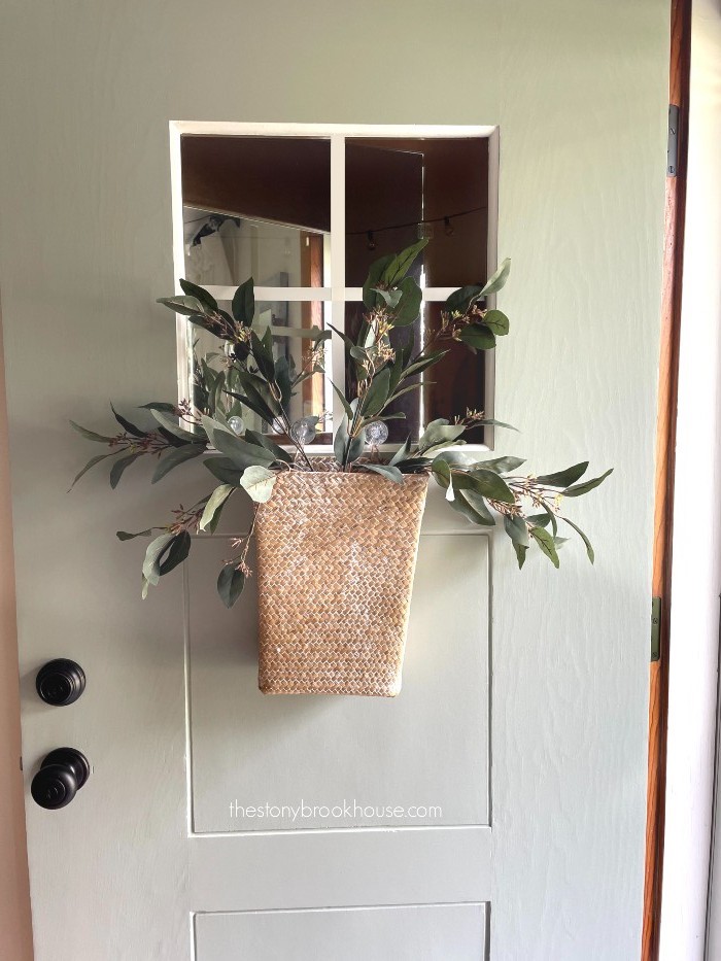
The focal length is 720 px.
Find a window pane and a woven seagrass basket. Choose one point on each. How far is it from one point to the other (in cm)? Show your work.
Window pane: pixel (256, 210), depth ≈ 104.7 cm
Woven seagrass basket: pixel (336, 582), depth ≈ 94.5 cm
Offset across the image ≈ 54.2 cm
Depth offset = 104.7 − 94.5 = 10.2 cm
Straight-line distance = √(offset across the image² + depth offset²) = √(54.2² + 10.2²) = 55.2 cm
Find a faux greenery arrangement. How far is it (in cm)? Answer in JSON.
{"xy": [349, 446], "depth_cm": 93.7}
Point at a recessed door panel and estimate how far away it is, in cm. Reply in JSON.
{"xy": [344, 731], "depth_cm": 108.7}
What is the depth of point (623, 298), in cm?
105.5
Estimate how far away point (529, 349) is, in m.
1.055
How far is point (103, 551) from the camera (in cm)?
105.3
